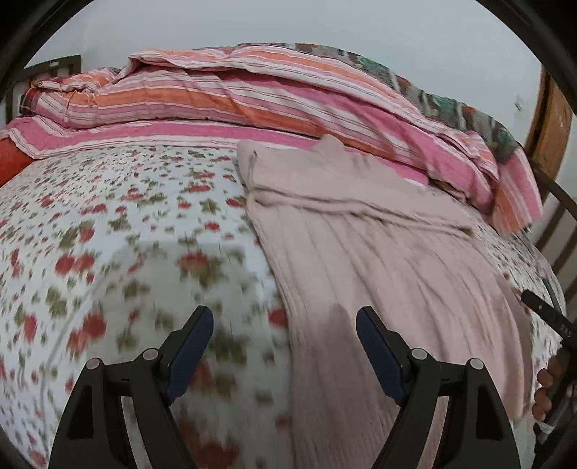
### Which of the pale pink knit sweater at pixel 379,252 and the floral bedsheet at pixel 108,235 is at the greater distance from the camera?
The pale pink knit sweater, I'd say.

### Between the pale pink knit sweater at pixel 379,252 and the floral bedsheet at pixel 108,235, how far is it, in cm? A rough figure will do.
It comes to 24 cm.

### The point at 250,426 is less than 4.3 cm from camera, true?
no

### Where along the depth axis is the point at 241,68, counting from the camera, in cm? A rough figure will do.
It's 31 cm away.

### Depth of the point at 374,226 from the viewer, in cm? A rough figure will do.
Roughly 23 cm.

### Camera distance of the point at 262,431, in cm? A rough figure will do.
That's 8 cm.

